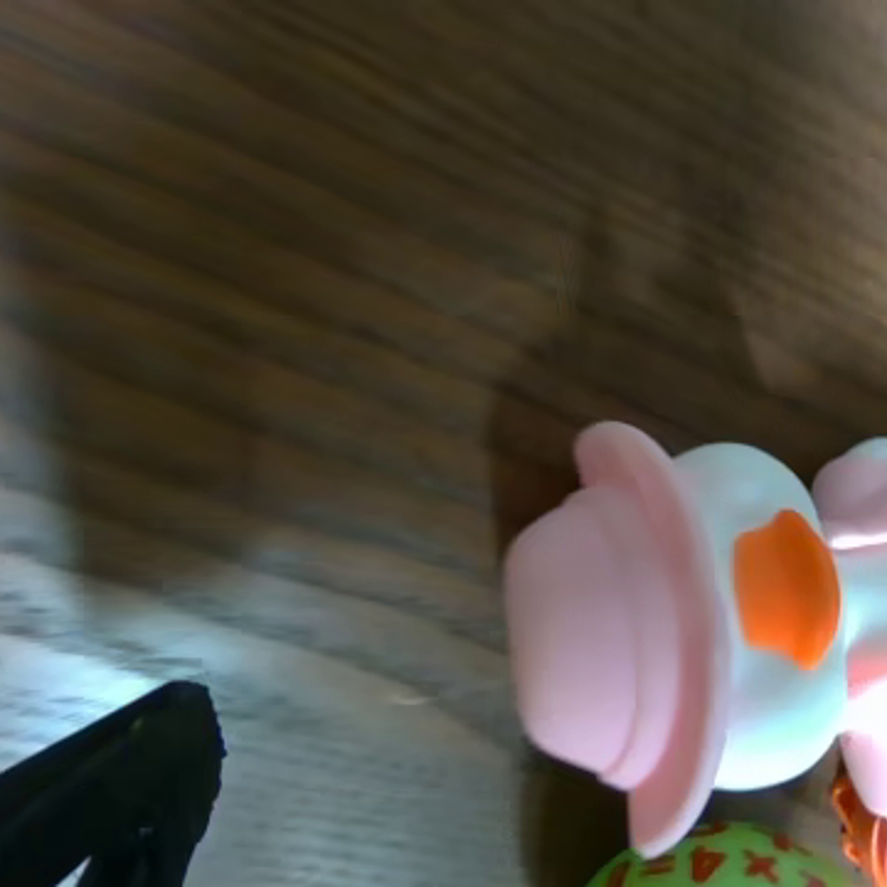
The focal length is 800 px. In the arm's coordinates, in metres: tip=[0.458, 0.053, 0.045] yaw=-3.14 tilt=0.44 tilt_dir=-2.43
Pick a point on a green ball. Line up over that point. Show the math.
Green ball: pixel (735, 853)
Going straight down, the gripper lands at: (456, 582)
Offset right in the image ≈ 0.045 m
Offset up in the image ≈ -0.048 m
Image right, in the arm's axes = (cos(yaw), sin(yaw)) = (cos(-3.14), sin(-3.14)) = (-1.000, -0.002)
Image up, in the arm's axes = (-sin(yaw), cos(yaw)) = (0.002, -1.000)
Move = offset right * image right + offset up * image up = 0.045 * (-1.000, -0.002) + (-0.048) * (0.002, -1.000) = (-0.045, 0.048) m
Goal = tip + move = (0.458, 0.053) + (-0.045, 0.048) = (0.413, 0.101) m
Length of the move = sqrt((-0.045)^2 + 0.048^2) = 0.066 m
Lined up to begin with (within 0.02 m)? 0.066 >= 0.02, so no
